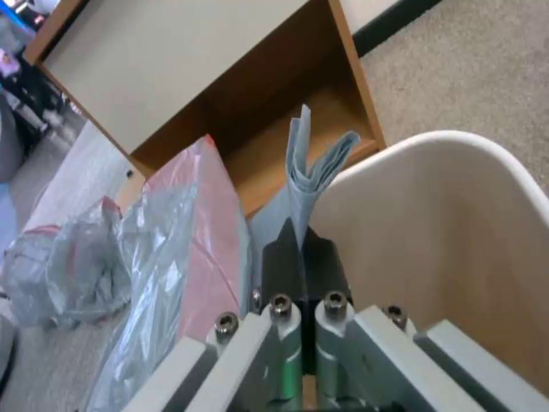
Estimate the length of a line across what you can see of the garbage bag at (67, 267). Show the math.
True size ~ 33.3 cm
Endpoints: (50, 226), (91, 321)
Size in pixels = sqrt((91 - 50)**2 + (321 - 226)**2) = 103 px
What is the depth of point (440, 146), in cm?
20.1
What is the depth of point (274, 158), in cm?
62.8
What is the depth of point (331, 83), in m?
0.64
